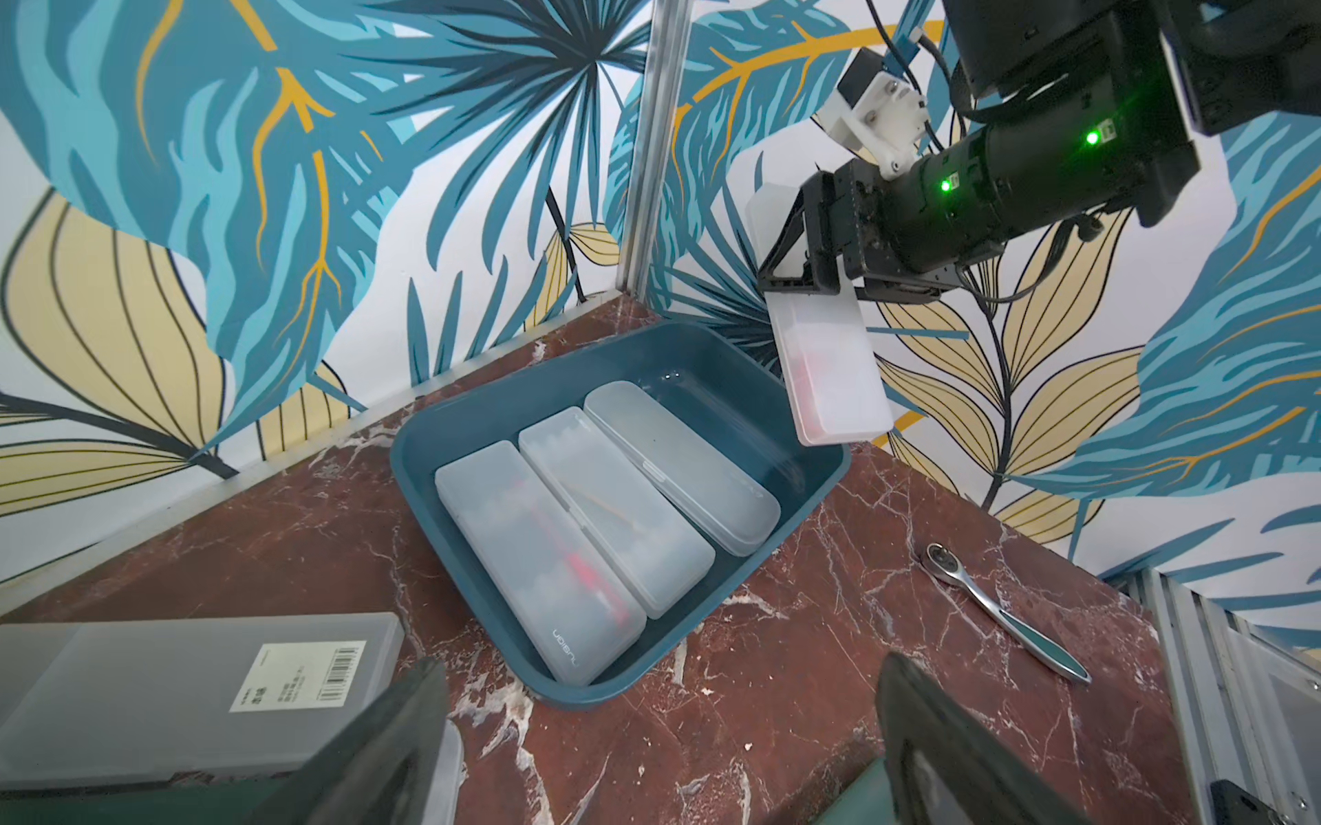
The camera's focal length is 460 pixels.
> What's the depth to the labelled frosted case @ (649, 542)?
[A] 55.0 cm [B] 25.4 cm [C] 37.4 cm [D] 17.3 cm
[C] 37.4 cm
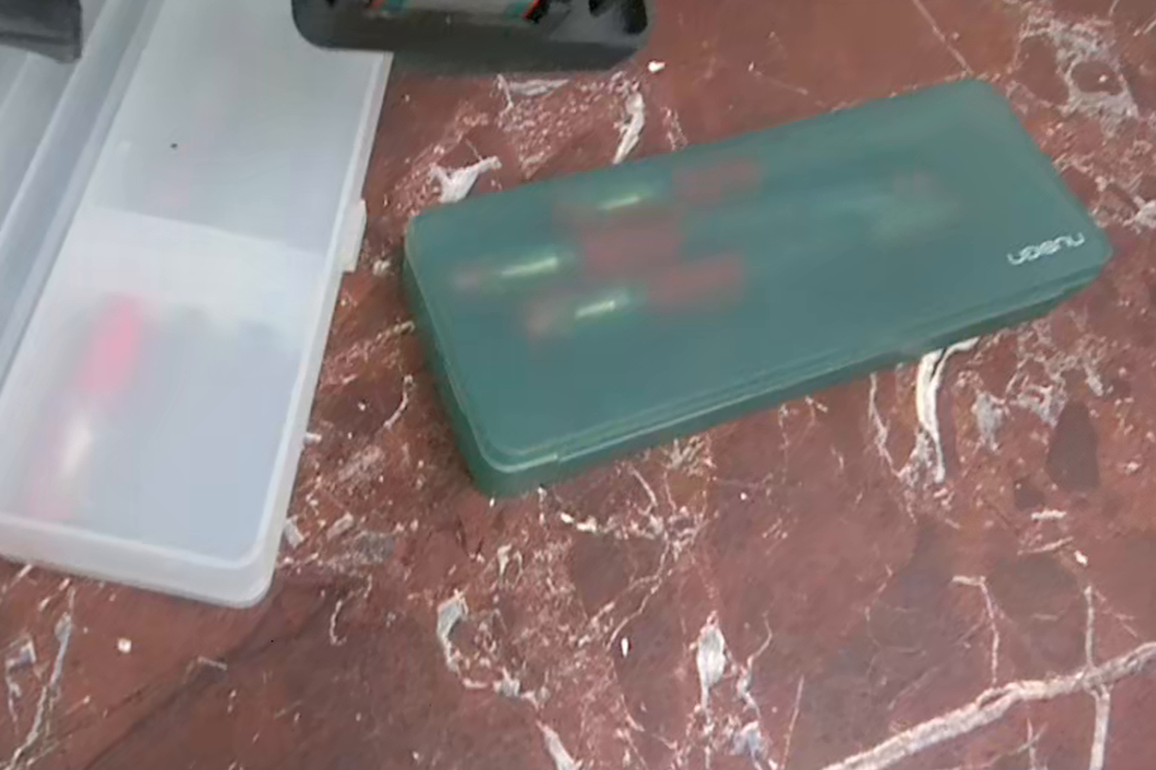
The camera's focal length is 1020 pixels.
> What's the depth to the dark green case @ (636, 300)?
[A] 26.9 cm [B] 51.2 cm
[A] 26.9 cm
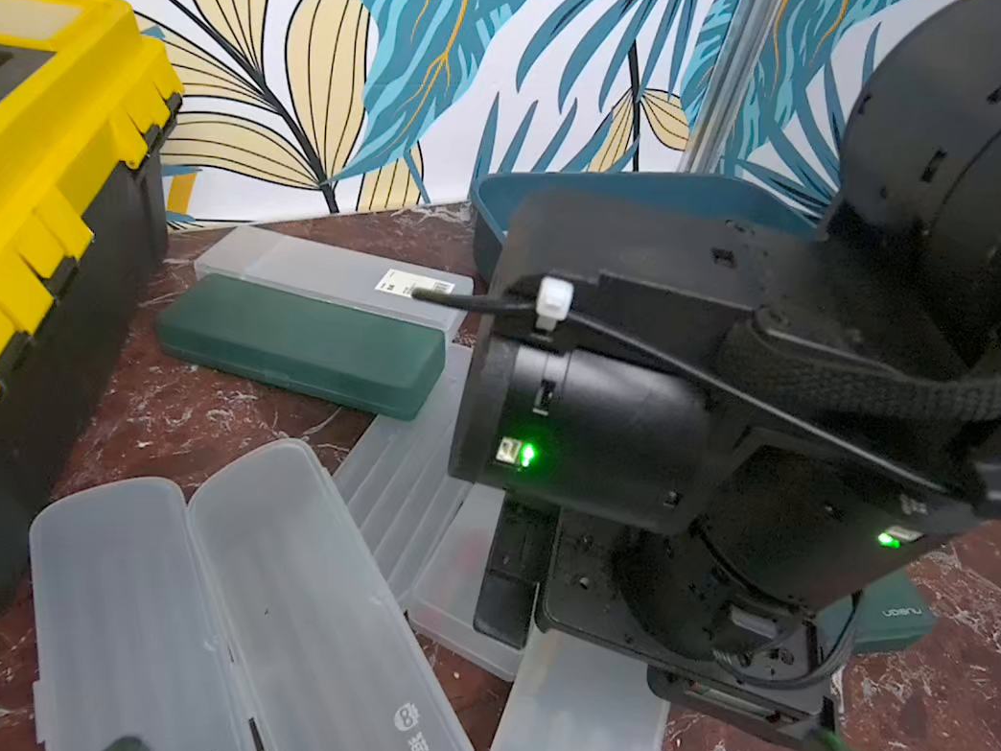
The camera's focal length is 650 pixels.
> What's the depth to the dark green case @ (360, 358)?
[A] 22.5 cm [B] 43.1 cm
[B] 43.1 cm
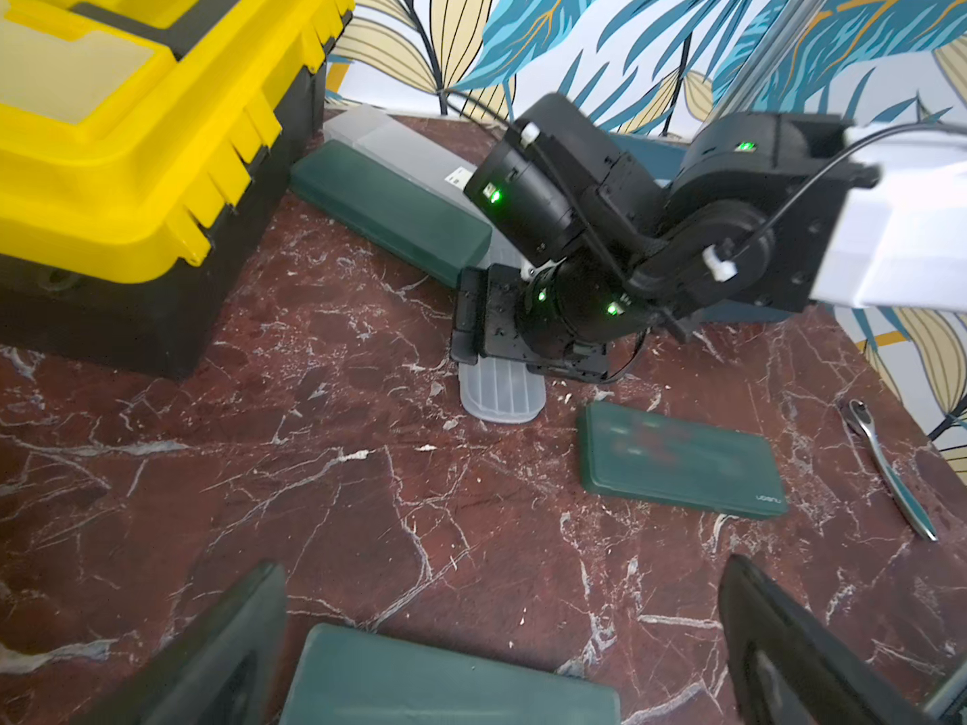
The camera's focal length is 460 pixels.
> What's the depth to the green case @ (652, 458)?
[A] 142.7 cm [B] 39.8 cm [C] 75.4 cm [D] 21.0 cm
[B] 39.8 cm
